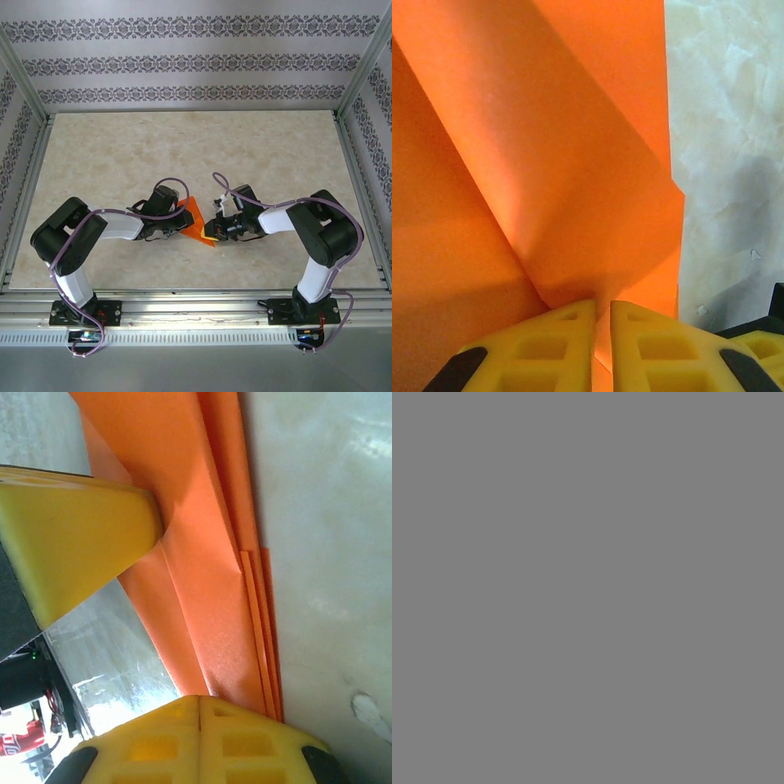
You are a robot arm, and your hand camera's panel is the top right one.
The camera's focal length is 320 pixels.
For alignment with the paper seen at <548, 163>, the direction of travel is left.
